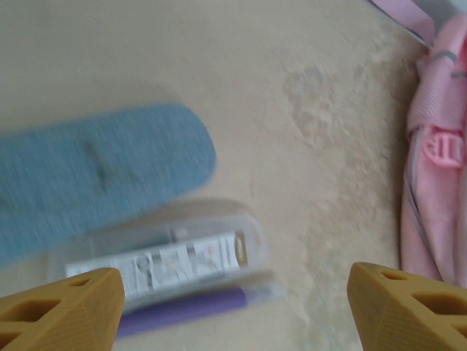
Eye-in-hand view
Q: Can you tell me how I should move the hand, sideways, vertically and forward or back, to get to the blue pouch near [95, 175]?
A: left: 7.0 centimeters; up: 0.8 centimeters; forward: 5.8 centimeters
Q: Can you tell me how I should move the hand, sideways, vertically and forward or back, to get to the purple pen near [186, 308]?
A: left: 2.9 centimeters; down: 8.5 centimeters; forward: 5.6 centimeters
